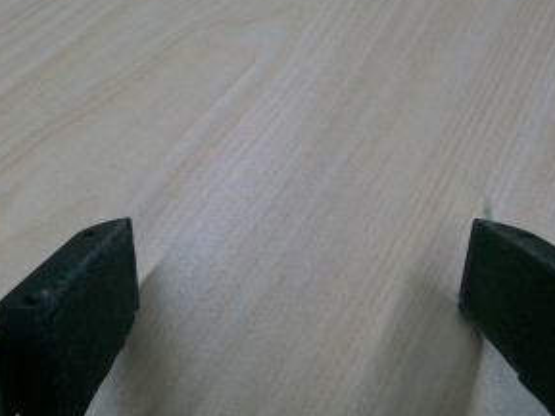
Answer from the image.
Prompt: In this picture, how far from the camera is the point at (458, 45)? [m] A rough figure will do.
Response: Its depth is about 0.15 metres.

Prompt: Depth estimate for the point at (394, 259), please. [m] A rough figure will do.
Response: 0.11 metres from the camera.

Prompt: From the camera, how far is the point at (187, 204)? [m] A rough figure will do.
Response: Around 0.12 metres.

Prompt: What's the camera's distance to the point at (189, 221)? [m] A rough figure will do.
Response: It's 0.11 metres away.

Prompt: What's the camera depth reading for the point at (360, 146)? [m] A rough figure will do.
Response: 0.13 metres.

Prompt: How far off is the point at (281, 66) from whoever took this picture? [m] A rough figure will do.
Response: It's roughly 0.14 metres from the lens.

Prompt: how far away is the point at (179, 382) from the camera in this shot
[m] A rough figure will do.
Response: Looks like 0.09 metres.

